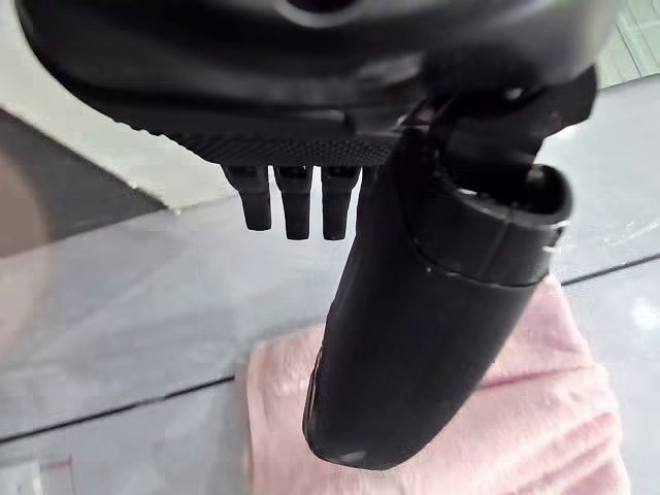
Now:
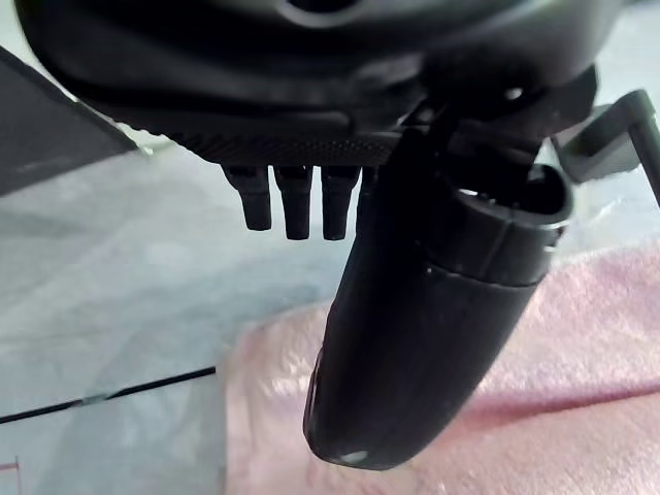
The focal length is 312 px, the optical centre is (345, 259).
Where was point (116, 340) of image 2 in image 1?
[153, 358]
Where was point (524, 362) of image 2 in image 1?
hidden
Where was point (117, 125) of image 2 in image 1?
[156, 196]
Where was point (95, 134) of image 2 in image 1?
[137, 202]
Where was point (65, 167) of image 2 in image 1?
[107, 223]
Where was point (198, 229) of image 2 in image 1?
[216, 271]
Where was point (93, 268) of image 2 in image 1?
[132, 302]
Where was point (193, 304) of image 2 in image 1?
[213, 329]
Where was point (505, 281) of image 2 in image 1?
on the gripper
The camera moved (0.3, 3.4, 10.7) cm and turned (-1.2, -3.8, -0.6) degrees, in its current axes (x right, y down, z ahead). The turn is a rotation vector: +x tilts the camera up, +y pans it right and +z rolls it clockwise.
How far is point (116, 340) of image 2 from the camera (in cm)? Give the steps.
Match in image 1: (153, 358)
Lens distortion: small
Without the rotation = (153, 358) rotated by (1.2, 3.8, 0.6) degrees = (181, 346)
Shift in x = 181 - 116 = 65 px
Pixels from centre = 181 - 345 = -164 px
Depth = (focal length · move right - pixels from centre · move ahead) / shift = (312 · 0.3 - (-164) · 10.7) / 65 = (93.6 - (-1754.8)) / 65 = 1848.4 / 65 = 28.4 cm
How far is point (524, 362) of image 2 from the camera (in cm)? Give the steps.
Match in image 1: hidden, so can't triangulate
Depth ≈ 18.3 cm
